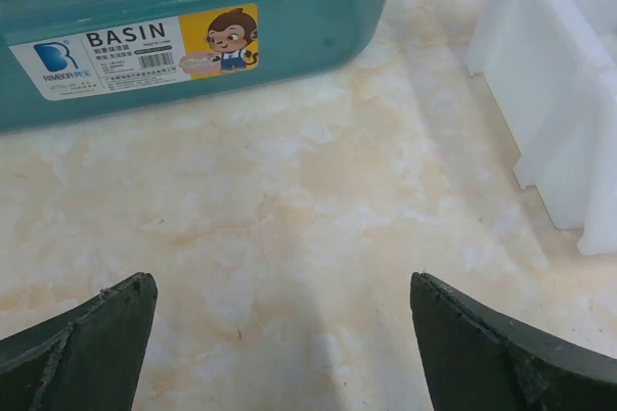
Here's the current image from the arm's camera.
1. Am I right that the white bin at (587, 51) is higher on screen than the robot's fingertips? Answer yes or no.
Yes.
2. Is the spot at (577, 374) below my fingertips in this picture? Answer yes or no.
Yes.
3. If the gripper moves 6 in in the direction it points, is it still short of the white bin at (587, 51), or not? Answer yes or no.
No.
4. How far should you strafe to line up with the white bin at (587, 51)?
Right: 5.0 in.
